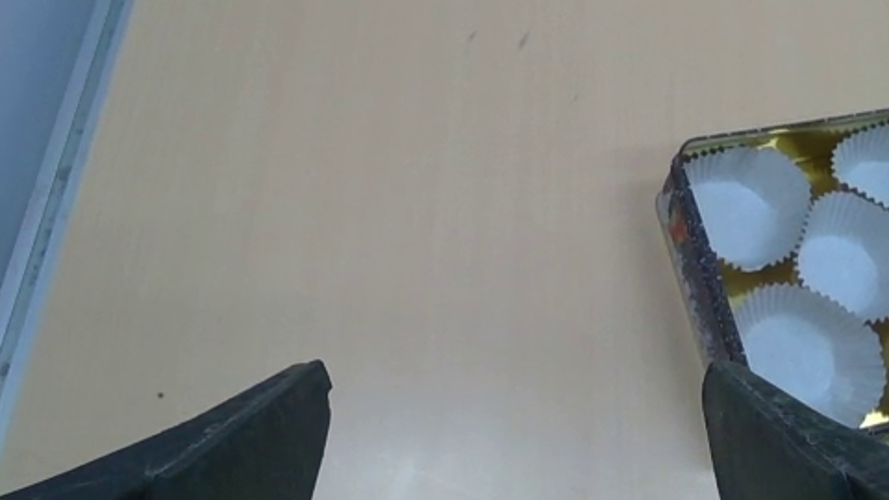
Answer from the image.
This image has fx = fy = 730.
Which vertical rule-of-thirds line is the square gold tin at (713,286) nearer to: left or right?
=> Right
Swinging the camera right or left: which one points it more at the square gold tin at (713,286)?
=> Right
